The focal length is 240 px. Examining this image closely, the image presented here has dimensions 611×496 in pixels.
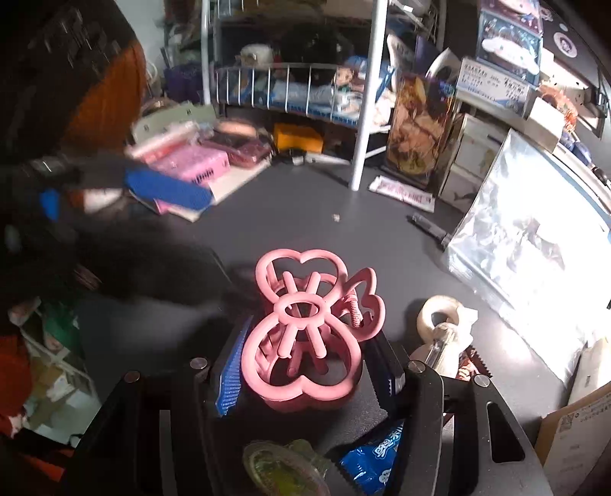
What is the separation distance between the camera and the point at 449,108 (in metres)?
0.199

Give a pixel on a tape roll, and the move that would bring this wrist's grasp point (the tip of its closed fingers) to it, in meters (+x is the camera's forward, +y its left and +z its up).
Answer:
(438, 316), offset (0.022, -0.099, -0.006)

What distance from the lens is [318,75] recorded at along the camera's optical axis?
0.216 metres

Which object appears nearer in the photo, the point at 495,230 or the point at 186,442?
the point at 186,442

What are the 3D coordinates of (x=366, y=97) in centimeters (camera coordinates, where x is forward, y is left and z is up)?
(18.6, -6.1, 16.1)

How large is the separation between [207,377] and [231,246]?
0.140 metres

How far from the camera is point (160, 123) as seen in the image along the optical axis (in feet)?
0.944

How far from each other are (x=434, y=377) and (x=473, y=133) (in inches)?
10.83

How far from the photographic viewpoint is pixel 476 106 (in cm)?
17.7

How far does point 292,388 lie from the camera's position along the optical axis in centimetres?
8.2

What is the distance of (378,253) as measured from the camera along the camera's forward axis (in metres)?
0.197

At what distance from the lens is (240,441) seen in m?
0.096

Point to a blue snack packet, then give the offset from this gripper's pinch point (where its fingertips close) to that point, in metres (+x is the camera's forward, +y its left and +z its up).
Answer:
[374,454], offset (-0.045, -0.034, -0.062)

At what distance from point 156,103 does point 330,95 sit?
344 millimetres

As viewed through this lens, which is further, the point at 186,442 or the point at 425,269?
the point at 425,269

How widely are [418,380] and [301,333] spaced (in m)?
0.059

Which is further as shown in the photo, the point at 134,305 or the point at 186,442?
the point at 134,305

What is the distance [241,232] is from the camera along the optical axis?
0.206 m

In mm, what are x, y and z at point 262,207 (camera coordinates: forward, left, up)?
(235, 43, 54)

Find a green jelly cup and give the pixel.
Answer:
(282,469)
